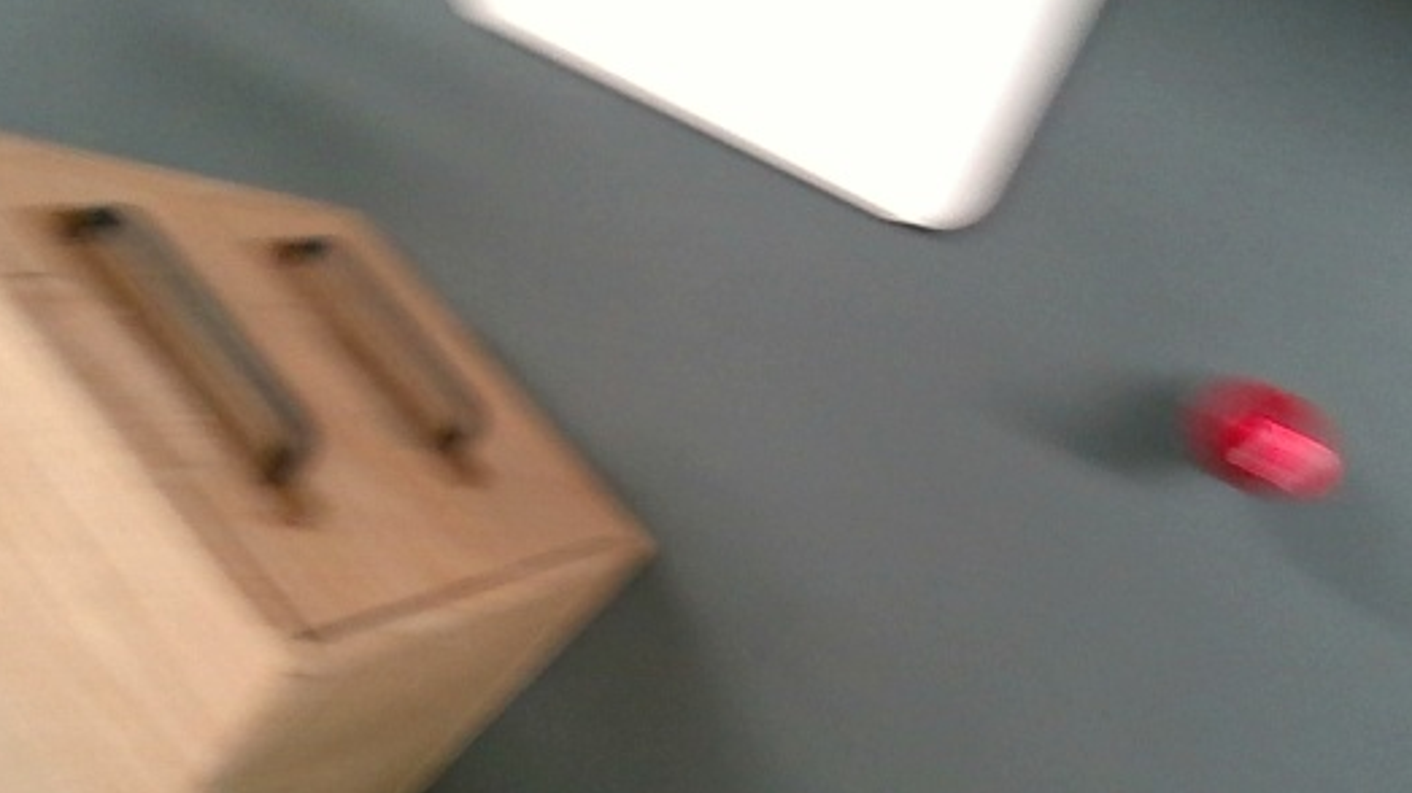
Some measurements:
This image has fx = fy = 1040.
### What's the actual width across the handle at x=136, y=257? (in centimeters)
3.4 cm.

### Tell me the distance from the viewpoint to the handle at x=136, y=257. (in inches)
18.7 in.

